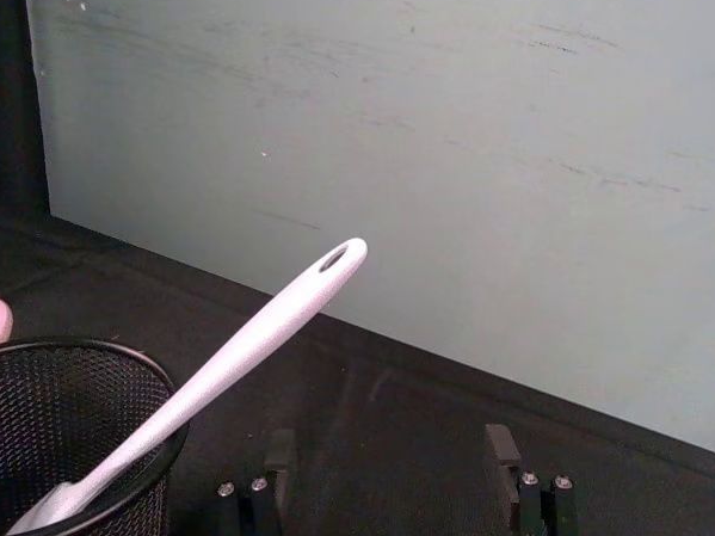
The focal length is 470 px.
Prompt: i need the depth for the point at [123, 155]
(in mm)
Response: 786

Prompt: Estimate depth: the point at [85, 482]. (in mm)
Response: 167

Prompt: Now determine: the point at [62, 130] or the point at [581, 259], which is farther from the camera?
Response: point at [62, 130]

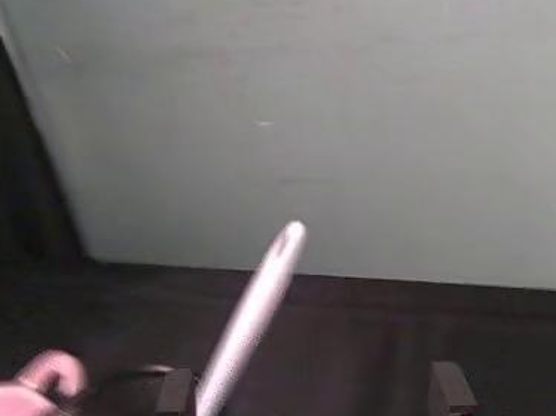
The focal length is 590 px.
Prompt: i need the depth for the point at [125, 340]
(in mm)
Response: 476

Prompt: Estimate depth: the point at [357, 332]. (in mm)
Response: 427

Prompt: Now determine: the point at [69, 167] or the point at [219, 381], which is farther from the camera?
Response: point at [69, 167]

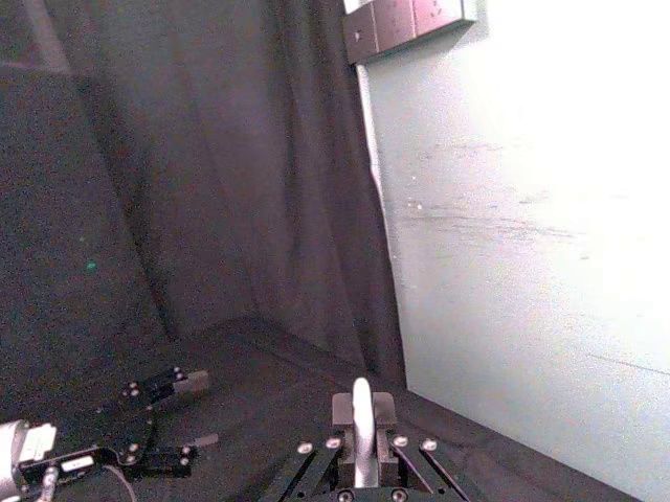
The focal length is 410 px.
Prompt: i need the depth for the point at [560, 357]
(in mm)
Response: 685

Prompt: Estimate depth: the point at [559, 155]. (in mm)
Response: 599

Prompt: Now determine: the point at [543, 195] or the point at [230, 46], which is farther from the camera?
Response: point at [230, 46]

